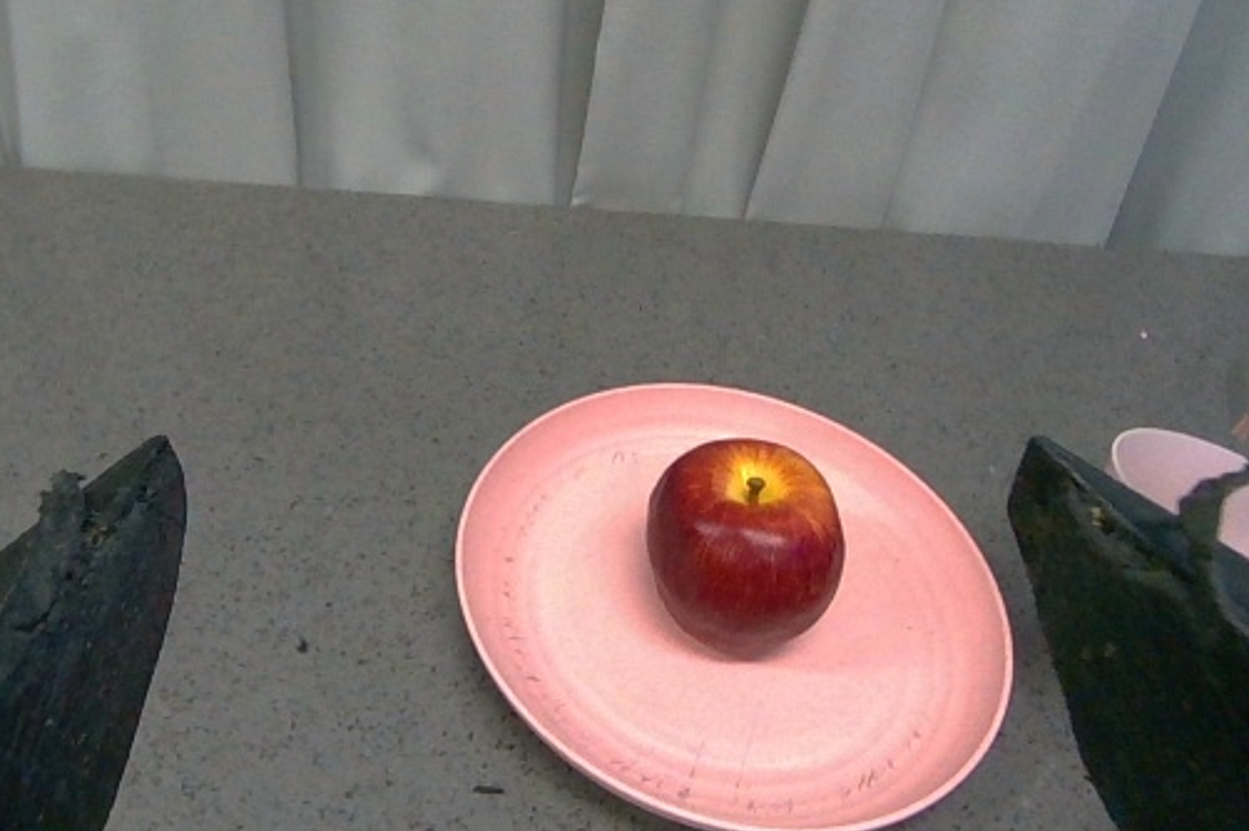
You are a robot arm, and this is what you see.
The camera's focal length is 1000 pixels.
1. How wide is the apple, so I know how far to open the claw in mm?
approx. 75 millimetres
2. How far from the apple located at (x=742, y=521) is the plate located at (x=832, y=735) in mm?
approx. 90 millimetres
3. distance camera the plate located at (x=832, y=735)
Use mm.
approx. 376 millimetres
